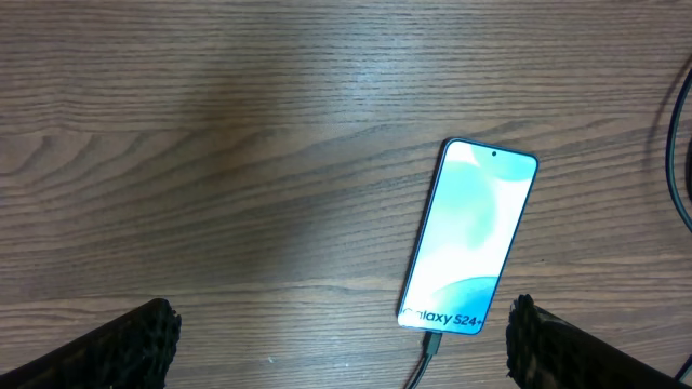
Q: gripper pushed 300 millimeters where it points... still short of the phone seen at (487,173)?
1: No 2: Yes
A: 1
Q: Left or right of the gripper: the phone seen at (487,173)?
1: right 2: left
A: 1
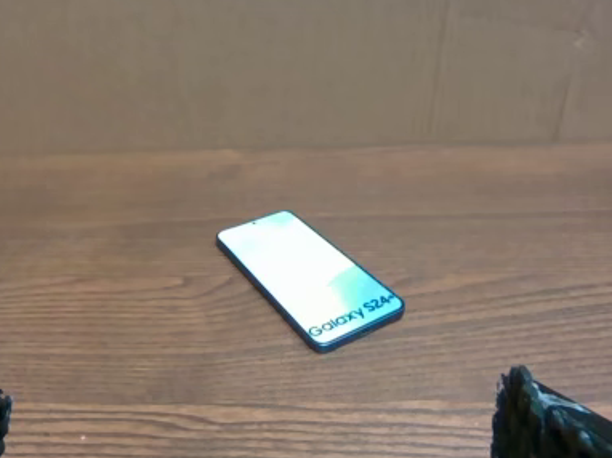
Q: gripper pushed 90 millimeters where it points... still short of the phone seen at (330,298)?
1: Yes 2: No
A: 1
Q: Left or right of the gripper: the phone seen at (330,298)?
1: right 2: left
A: 1
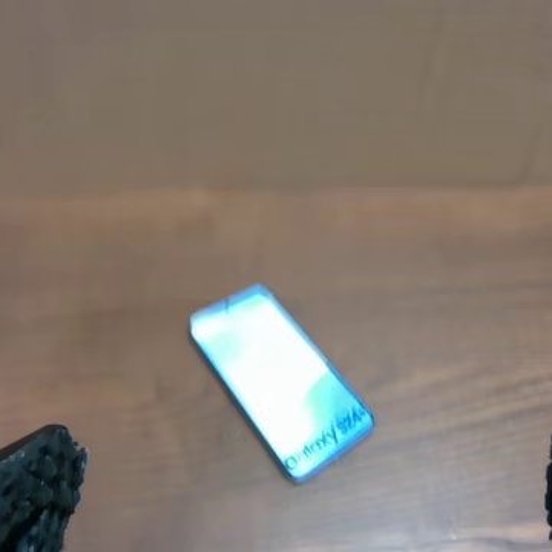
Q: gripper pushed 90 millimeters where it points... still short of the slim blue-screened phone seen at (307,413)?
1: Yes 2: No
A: 1
